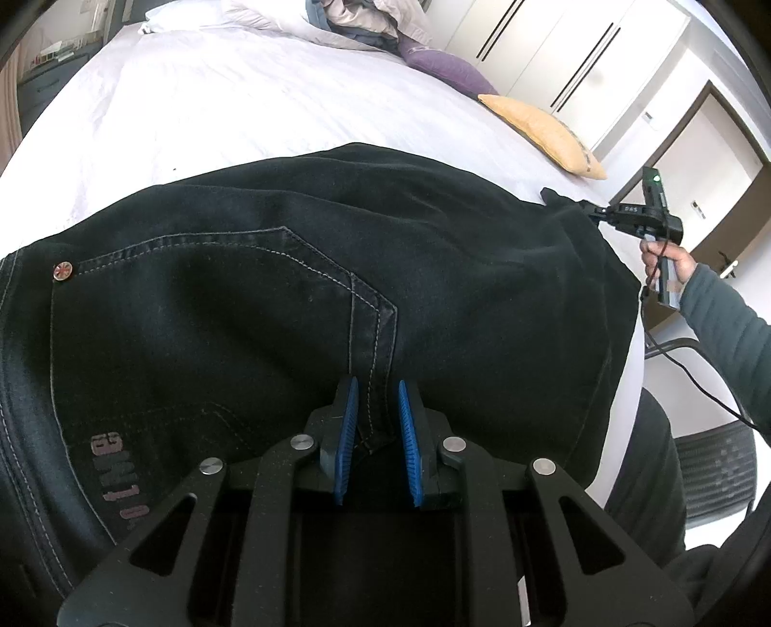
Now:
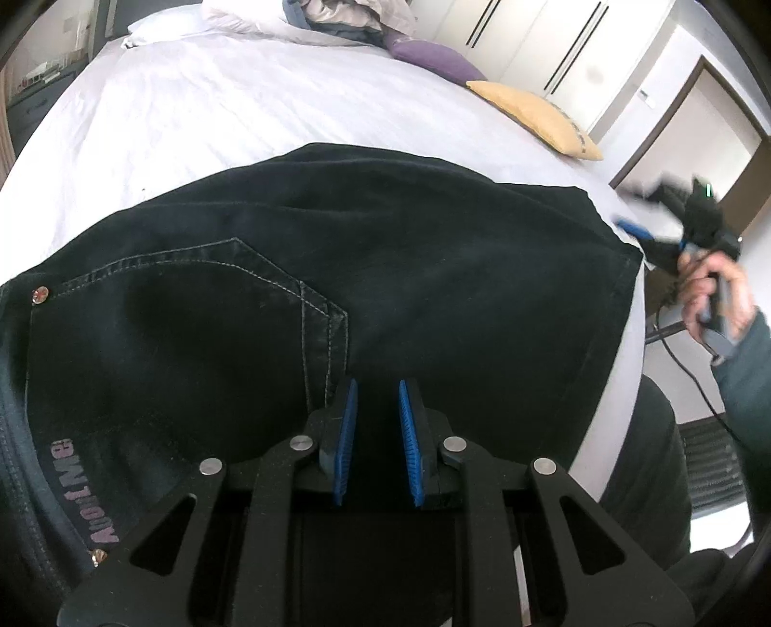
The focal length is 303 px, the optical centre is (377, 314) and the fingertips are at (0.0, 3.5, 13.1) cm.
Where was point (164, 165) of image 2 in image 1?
[194, 147]
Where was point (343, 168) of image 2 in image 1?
[387, 172]
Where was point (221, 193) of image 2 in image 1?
[265, 182]
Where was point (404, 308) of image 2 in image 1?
[453, 306]
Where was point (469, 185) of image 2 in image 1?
[498, 199]
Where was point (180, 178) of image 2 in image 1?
[215, 162]
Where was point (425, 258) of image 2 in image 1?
[471, 258]
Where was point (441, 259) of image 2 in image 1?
[485, 260]
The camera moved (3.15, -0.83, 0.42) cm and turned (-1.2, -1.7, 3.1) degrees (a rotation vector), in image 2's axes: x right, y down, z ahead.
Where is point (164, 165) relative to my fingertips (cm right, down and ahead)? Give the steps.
Match in image 1: (194, 147)
Lens distortion: too large to triangulate
Estimated depth ≈ 19.5 cm
Right of the camera ≈ -19.1 cm
Down from the camera ≈ -13.2 cm
From the fingertips = (right, down, depth) − fingertips = (-19.1, -13.2, 19.5) − (0.0, 3.5, 13.1) = (-19.1, -16.7, 6.4) cm
Is that point where the fingertips would close? no
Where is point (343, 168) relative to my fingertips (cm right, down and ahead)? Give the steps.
Match in image 1: (387, 172)
Lens distortion: too large to triangulate
Estimated depth ≈ 19.0 cm
Right of the camera ≈ -2.4 cm
Down from the camera ≈ -10.0 cm
From the fingertips = (right, down, depth) − fingertips = (-2.4, -10.0, 19.0) − (0.0, 3.5, 13.1) = (-2.4, -13.5, 5.9) cm
Is that point where the fingertips would close? no
